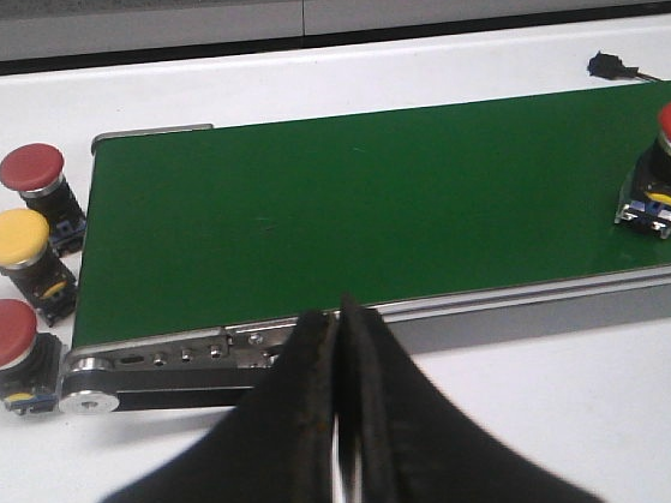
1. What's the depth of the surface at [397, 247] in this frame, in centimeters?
About 34.1 centimeters.
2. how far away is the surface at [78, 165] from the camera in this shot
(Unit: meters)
About 0.465 meters.
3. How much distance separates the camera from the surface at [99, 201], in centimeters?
About 35.9 centimeters.
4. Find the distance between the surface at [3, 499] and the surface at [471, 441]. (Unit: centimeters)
About 34.1 centimeters.
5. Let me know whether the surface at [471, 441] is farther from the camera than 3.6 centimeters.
Yes.
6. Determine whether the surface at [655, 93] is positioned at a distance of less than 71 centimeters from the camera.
Yes.
